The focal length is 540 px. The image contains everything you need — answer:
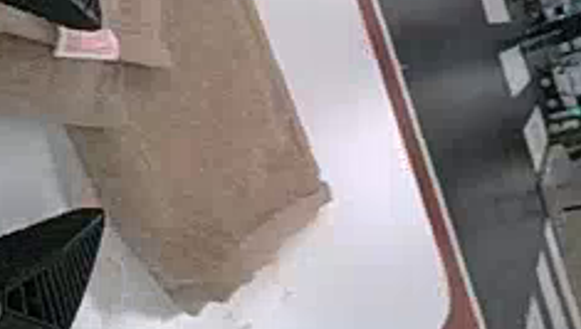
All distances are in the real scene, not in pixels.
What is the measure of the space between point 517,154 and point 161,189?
5.969 metres

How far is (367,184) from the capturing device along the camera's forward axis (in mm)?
476

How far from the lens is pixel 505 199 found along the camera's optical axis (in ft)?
15.594

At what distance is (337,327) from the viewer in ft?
1.267

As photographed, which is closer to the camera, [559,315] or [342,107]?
[342,107]

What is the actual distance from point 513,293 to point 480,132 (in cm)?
134.5

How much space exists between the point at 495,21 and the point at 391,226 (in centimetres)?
713.8

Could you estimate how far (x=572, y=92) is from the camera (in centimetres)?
883.6

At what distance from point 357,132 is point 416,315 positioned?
17.3 centimetres

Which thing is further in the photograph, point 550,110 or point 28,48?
point 550,110

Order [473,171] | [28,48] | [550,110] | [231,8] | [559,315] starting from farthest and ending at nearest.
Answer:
[550,110] → [559,315] → [473,171] → [231,8] → [28,48]

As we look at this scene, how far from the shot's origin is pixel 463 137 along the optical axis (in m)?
4.142

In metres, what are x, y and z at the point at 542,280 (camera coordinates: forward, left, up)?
(5.120, -2.378, -1.088)

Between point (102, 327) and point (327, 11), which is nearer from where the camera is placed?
point (102, 327)

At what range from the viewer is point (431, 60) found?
153.61 inches

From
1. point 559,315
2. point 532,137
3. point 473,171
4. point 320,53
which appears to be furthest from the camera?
point 532,137

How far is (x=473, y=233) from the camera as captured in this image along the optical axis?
3.729 m

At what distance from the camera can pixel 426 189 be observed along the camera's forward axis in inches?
124.19

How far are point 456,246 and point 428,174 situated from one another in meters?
0.495

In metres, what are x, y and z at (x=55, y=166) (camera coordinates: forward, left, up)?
(0.247, 0.107, -0.001)

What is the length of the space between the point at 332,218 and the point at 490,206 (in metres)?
4.167

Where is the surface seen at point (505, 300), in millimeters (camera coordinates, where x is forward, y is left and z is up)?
(3951, -1557, -977)

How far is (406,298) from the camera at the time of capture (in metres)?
0.486
